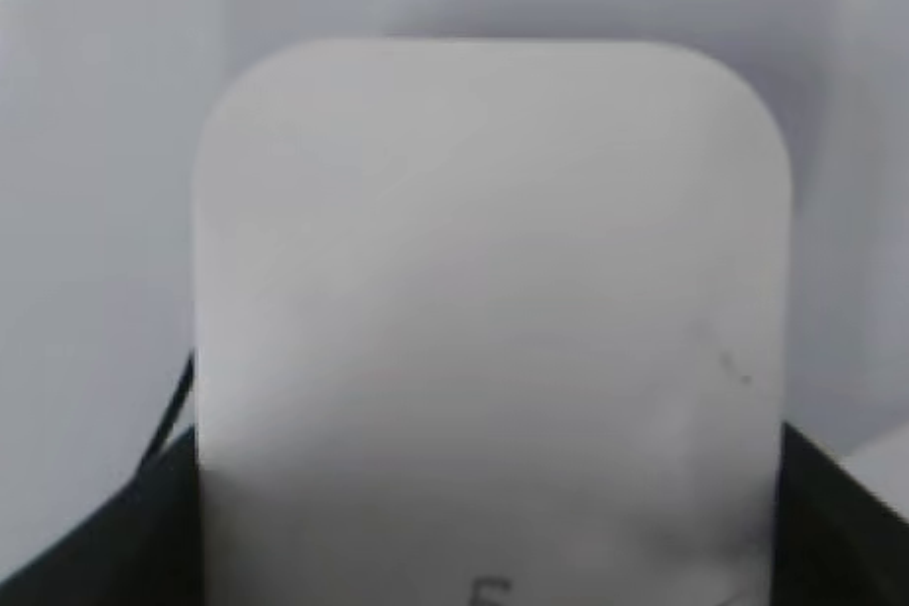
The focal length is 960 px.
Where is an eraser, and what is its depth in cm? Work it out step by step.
Location: (488, 353)
Opposite edges: (195, 412), (782, 412)
Span in the image = 782 - 195 = 587 px
Actual span ≈ 6.0 cm
Distance = focal length * actual span / span in the image = 960 * 6.0 / 587 = 9.8 cm
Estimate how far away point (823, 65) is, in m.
0.131
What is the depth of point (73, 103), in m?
0.142
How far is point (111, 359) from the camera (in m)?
0.152
